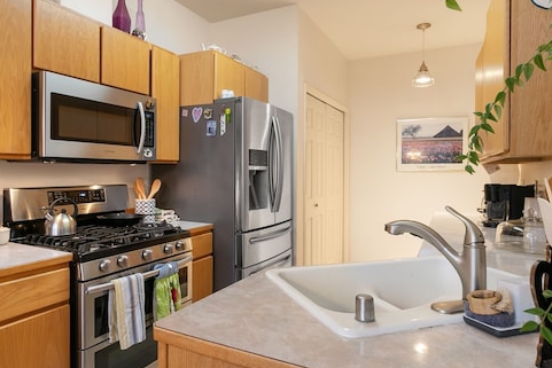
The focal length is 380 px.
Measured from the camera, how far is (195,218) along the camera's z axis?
2674mm

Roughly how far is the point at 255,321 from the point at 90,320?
1143 millimetres

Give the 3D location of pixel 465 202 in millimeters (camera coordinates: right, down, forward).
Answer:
(2175, 208, 4502)

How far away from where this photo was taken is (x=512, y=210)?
2566 millimetres

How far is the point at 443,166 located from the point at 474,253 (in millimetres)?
3887

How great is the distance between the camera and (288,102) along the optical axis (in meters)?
3.39

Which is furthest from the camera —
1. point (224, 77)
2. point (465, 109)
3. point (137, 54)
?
point (465, 109)

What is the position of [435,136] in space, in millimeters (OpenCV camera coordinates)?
(1878, -561, 4577)

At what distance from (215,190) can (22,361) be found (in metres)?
1.45

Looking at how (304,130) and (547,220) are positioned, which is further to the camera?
(304,130)

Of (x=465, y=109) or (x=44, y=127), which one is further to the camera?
(x=465, y=109)

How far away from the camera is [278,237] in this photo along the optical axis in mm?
2978

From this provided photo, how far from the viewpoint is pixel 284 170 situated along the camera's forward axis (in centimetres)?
301

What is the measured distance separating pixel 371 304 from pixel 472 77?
171 inches

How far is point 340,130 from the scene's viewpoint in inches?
187

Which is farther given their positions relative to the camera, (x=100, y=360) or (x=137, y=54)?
(x=137, y=54)

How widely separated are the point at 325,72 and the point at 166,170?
2.16 metres

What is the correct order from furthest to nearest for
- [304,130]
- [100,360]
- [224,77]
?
[304,130], [224,77], [100,360]

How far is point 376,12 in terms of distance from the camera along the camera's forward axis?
347 centimetres

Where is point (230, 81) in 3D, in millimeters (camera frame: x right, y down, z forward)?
(-352, -777, 2839)

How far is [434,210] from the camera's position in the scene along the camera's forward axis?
4.59m

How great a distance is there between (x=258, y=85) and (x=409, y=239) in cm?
279

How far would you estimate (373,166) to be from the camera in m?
4.89
